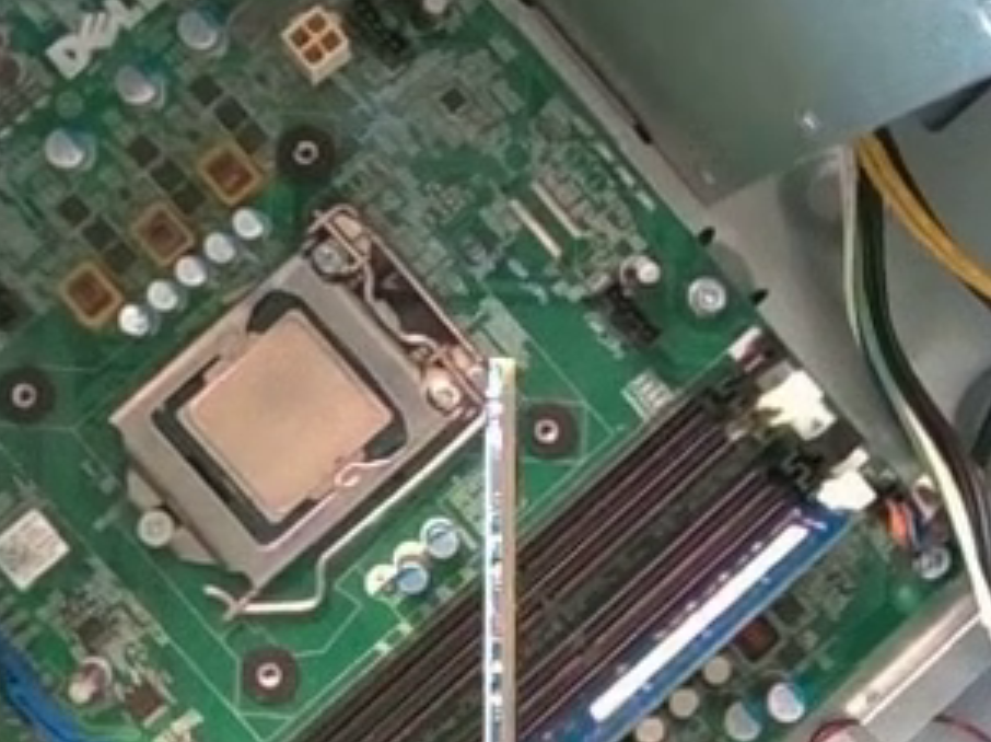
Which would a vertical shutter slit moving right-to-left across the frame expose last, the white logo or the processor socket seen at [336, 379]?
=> the white logo
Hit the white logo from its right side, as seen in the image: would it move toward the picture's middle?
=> no
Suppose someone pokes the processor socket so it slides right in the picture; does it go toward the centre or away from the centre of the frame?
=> toward the centre
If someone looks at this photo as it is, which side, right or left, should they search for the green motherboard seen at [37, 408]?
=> left
